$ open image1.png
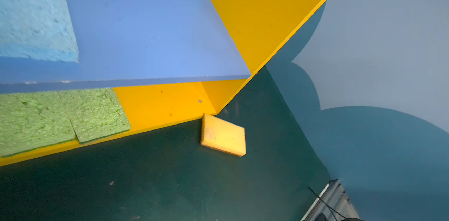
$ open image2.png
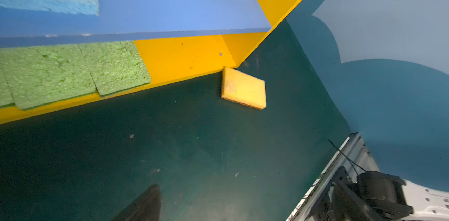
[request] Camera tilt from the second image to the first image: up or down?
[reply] up
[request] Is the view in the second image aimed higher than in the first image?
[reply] no
